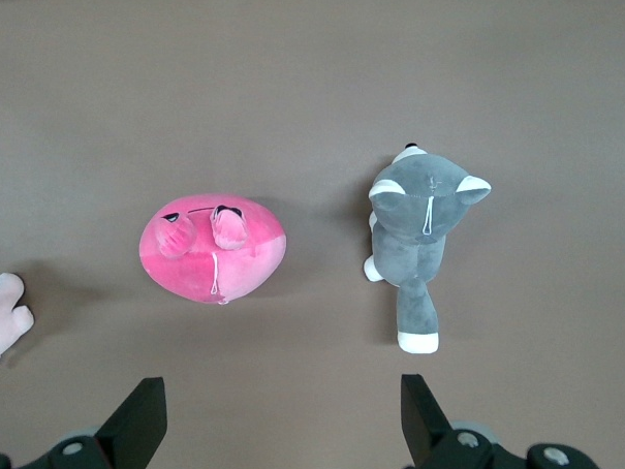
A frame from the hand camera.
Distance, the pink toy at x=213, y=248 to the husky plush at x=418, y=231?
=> 24 centimetres
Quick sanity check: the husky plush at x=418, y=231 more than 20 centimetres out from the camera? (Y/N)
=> Y
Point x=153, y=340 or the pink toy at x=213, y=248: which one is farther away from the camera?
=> point x=153, y=340
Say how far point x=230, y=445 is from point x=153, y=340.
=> 21 centimetres
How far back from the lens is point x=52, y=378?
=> 62 centimetres
